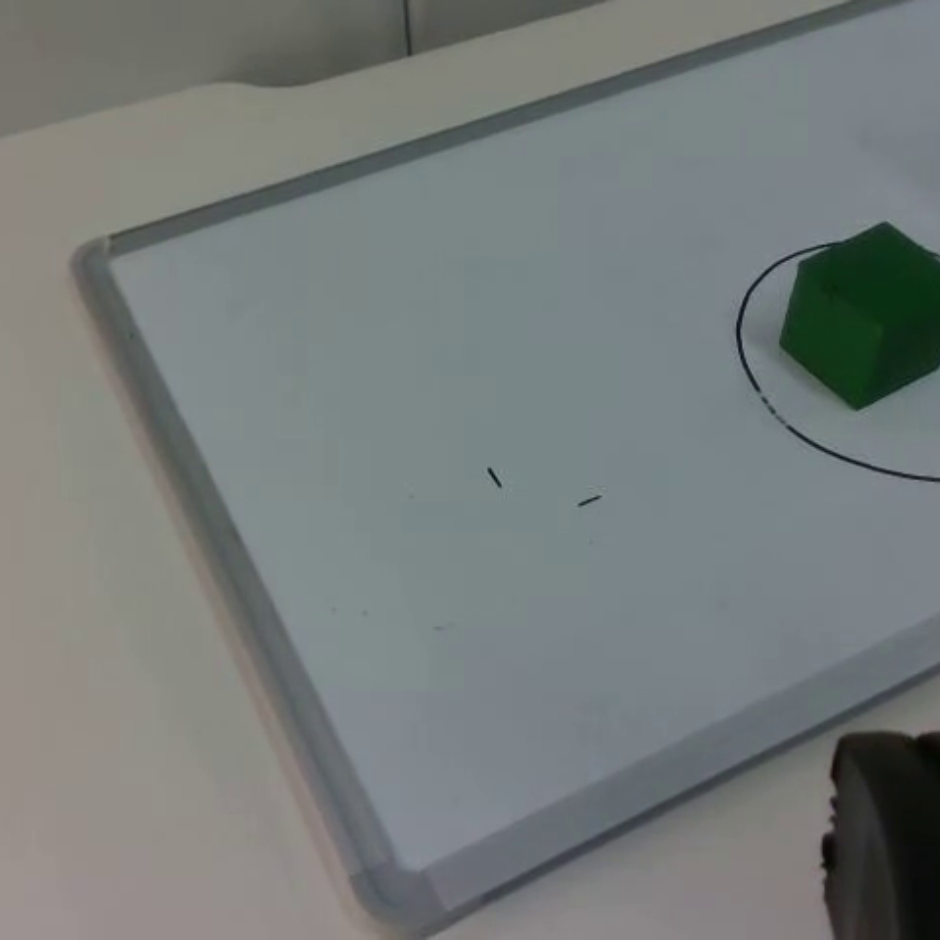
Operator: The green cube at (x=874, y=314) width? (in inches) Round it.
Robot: 3 in
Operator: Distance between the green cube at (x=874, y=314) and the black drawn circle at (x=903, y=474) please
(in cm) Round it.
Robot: 7 cm
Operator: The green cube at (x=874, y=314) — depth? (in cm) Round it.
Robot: 48 cm
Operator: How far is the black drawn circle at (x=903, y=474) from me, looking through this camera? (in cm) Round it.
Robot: 50 cm
